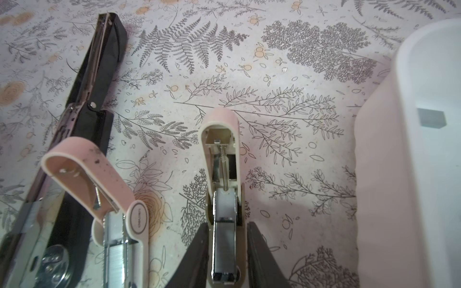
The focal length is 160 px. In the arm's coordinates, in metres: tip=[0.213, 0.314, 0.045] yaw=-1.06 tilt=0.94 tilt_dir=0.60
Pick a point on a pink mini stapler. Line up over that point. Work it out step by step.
Pink mini stapler: pixel (223, 189)
Going straight down, the gripper lands at: (228, 231)
Offset right in the picture ≈ -0.003 m
Offset up in the picture ≈ 0.025 m
Picture right, in the arm's axes = (cos(yaw), sin(yaw)) = (cos(-1.06), sin(-1.06)) = (0.489, -0.872)
Picture up, in the arm's axes = (-sin(yaw), cos(yaw)) = (0.872, 0.489)
Move = offset right × picture right + offset up × picture up = -0.003 × (0.489, -0.872) + 0.025 × (0.872, 0.489) = (0.020, 0.015) m
Target = tip + move = (0.213, 0.314) + (0.020, 0.015) = (0.233, 0.329) m
Distance to move = √(0.020² + 0.015²) = 0.025 m
Lined up before moving (within 0.02 m)? 0.025 ≥ 0.02, so no
